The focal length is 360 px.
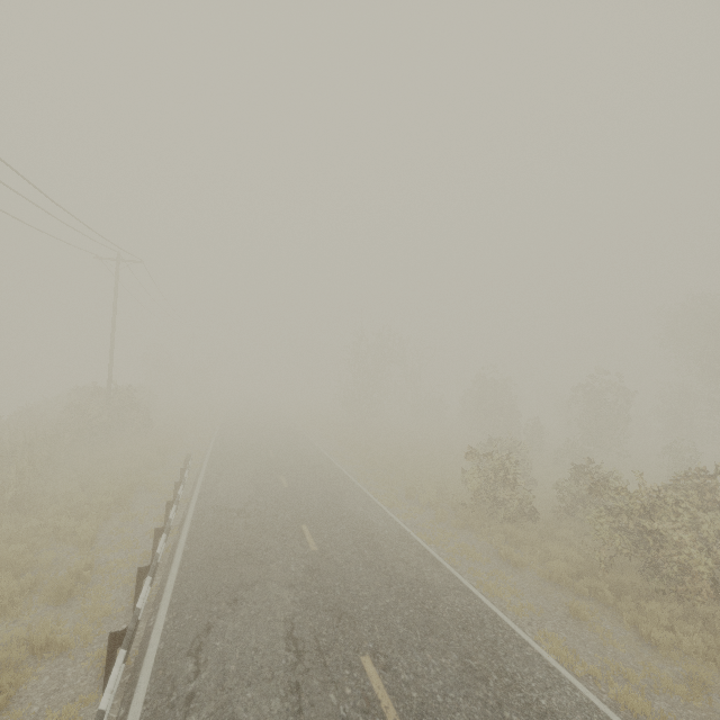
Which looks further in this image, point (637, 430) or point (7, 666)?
point (637, 430)

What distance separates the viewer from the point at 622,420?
27875 mm

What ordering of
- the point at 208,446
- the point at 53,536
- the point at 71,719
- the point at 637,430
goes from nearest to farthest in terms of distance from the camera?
the point at 71,719 → the point at 53,536 → the point at 208,446 → the point at 637,430

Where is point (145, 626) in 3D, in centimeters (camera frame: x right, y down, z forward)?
(-431, 535, 724)

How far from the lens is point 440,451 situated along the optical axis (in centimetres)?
2675

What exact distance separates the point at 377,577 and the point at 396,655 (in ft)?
8.51

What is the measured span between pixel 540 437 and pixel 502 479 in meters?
18.8

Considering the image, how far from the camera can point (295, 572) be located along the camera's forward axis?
9211 mm

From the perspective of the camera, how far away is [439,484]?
18.1 metres

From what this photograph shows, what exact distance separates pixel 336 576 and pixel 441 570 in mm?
3022

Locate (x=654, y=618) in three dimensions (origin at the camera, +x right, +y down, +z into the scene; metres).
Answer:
(7.10, 6.23, 8.69)

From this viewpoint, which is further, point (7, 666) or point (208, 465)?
point (208, 465)

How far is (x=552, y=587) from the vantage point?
9977mm

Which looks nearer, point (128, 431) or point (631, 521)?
point (631, 521)

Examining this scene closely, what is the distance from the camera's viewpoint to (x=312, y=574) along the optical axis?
9156mm

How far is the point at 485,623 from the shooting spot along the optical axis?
7910mm

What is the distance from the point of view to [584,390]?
29609 millimetres

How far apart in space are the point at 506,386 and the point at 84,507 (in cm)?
3427

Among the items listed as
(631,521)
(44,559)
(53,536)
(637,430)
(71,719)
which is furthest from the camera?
(637,430)

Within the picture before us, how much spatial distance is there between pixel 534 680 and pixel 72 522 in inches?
490

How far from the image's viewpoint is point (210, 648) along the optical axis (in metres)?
6.57
